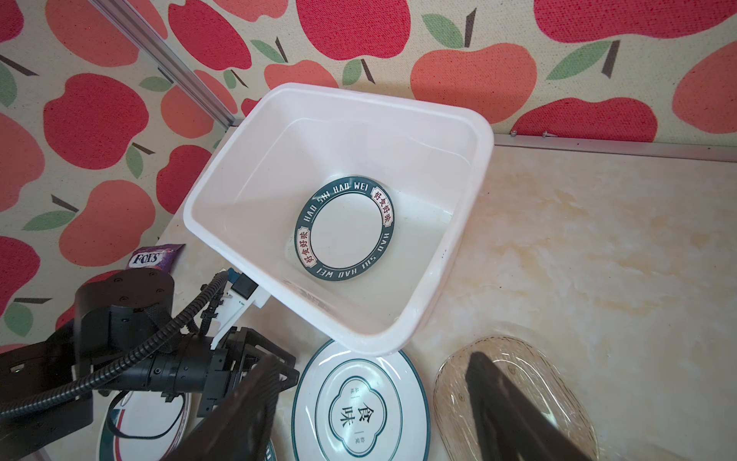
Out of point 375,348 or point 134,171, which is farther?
point 134,171

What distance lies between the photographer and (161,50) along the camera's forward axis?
587 mm

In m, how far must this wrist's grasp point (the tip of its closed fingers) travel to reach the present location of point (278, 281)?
0.176

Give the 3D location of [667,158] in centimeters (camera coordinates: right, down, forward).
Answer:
(39.1, -7.5, 34.0)

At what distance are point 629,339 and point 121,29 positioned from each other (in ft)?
3.226

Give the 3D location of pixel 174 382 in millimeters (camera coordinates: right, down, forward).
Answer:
(-210, 160, 272)

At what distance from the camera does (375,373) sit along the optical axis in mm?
345

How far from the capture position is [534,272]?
336mm

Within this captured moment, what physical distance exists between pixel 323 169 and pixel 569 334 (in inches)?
16.83

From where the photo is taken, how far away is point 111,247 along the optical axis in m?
0.586

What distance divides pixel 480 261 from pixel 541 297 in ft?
0.265

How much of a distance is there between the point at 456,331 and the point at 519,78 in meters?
0.347

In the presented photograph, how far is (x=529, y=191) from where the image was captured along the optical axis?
38.1 cm

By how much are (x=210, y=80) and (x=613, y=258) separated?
85.9 centimetres

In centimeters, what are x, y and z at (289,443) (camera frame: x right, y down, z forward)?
(-11.0, 27.9, 34.2)

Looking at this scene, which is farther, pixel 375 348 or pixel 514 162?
pixel 514 162

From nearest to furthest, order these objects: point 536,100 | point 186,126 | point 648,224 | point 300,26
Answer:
point 648,224
point 536,100
point 300,26
point 186,126

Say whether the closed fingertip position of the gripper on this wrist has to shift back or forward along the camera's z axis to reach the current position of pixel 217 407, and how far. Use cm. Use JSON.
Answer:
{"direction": "back", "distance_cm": 2.6}

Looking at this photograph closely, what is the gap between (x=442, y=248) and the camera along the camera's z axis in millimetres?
204

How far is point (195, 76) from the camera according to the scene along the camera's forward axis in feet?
2.127

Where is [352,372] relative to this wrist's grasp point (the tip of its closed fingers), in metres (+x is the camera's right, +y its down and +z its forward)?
(-0.026, 0.147, 0.260)

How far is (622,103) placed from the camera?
350 millimetres

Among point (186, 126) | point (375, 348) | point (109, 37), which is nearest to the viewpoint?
point (375, 348)

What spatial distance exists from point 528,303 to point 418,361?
0.507 feet

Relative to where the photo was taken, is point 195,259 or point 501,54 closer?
point 501,54

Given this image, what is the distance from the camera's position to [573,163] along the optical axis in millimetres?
377

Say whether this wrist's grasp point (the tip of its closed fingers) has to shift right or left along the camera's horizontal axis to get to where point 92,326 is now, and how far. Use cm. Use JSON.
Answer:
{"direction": "left", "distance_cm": 24.4}
